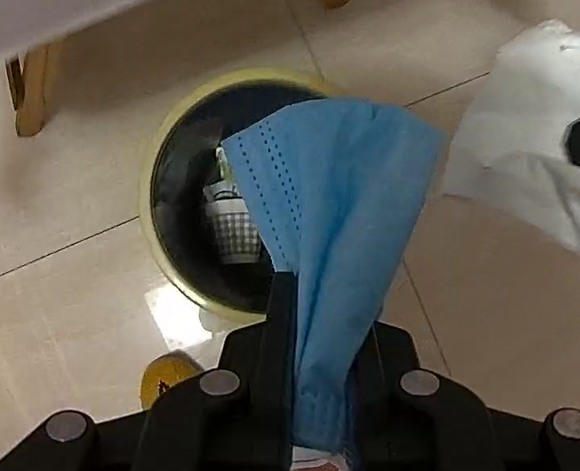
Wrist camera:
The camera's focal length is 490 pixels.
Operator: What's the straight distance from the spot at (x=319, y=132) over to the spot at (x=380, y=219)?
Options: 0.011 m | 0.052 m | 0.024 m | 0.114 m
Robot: 0.024 m
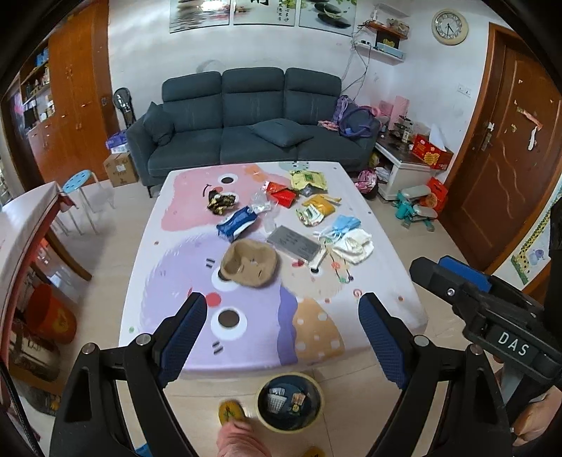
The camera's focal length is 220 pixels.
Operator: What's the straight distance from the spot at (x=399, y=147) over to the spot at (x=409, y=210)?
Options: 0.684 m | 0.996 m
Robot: 0.684 m
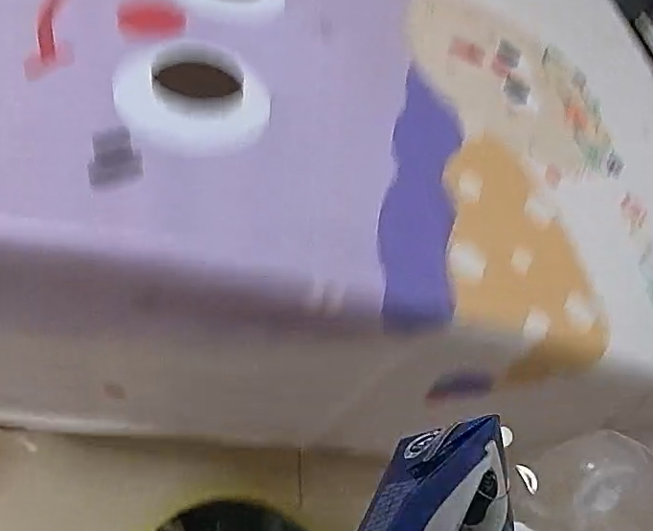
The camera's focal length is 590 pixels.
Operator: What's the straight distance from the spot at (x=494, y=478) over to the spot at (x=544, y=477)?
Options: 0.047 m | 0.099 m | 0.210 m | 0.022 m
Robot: 0.047 m
